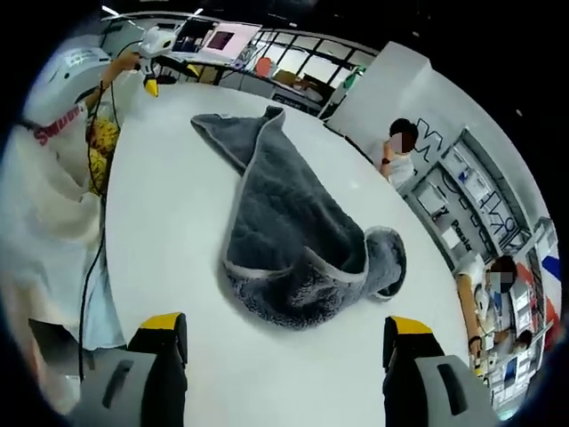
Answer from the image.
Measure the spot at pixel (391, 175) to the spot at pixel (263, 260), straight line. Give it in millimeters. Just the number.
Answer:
1736
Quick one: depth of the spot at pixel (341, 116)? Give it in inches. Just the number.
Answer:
100
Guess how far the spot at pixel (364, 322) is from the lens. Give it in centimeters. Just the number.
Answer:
23
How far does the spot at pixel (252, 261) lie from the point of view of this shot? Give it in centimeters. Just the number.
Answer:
20
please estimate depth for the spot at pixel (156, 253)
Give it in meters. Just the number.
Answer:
0.16
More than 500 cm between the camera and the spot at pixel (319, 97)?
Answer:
no
